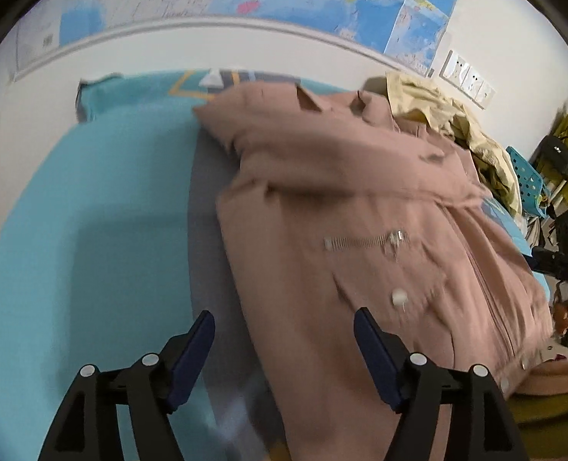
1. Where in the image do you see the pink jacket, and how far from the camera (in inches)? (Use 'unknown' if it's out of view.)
(359, 226), 8 in
